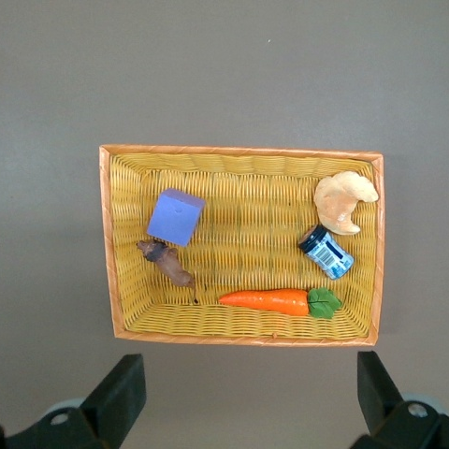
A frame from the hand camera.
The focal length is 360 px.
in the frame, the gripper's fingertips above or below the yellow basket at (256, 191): Below
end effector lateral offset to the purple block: 125 mm to the left
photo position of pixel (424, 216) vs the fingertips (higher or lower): Higher
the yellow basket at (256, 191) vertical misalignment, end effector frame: 67 mm up
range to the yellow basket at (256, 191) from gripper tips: 418 mm
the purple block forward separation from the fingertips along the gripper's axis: 352 mm
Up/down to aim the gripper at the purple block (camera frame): Up
